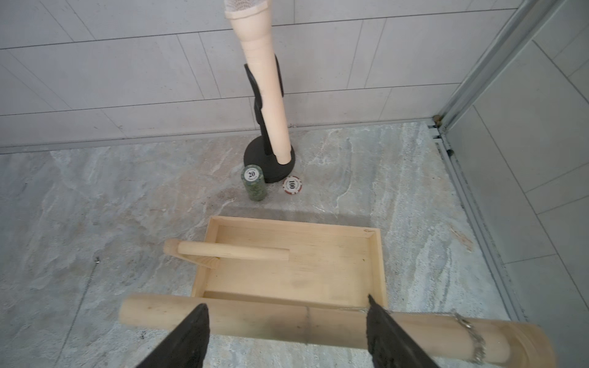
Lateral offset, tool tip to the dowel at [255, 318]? Left by 0.8 in
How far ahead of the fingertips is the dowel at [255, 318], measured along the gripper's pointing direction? 0.8 in
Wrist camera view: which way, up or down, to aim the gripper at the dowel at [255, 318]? Down
